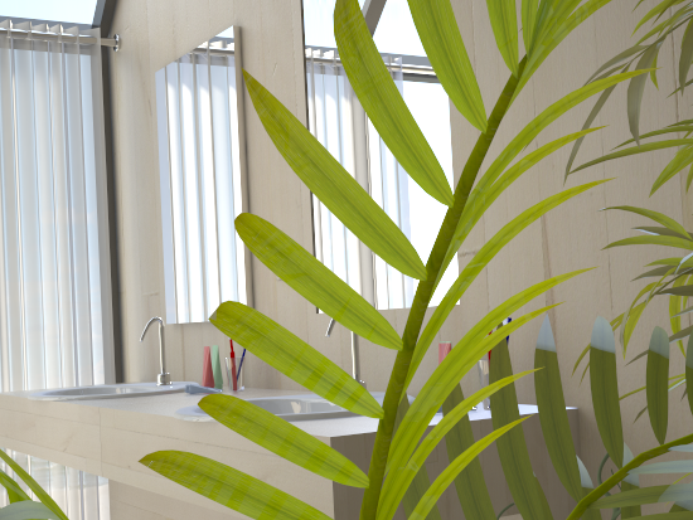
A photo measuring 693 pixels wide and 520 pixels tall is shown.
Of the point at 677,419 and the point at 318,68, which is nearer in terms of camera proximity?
the point at 677,419

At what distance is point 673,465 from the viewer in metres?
0.59

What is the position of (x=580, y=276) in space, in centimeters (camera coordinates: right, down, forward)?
(44, 3, 206)

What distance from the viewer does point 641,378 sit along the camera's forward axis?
6.32 feet

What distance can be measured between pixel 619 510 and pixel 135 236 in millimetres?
2741

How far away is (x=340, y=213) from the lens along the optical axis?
1.19 ft

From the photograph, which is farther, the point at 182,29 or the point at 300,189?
the point at 182,29

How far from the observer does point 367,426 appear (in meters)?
1.95

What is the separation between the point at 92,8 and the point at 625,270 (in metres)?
13.2

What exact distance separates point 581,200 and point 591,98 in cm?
19

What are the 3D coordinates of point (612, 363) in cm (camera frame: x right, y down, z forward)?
(16, 6, 67)

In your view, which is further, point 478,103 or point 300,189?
point 300,189

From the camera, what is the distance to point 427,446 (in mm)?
519

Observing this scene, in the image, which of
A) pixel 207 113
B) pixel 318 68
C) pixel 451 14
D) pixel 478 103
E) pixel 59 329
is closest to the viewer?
pixel 451 14

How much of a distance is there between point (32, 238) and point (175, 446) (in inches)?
75.1

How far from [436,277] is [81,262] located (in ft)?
12.7

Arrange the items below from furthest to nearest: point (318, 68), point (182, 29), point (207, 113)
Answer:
point (182, 29) > point (207, 113) > point (318, 68)

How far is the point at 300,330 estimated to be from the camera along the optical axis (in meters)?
3.04

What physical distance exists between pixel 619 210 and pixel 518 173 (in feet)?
5.02

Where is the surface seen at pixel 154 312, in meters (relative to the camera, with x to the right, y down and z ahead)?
(-0.68, 0.19, 4.01)

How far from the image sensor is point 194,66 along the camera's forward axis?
358cm

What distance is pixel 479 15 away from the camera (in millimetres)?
2316

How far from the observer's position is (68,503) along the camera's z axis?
4109mm
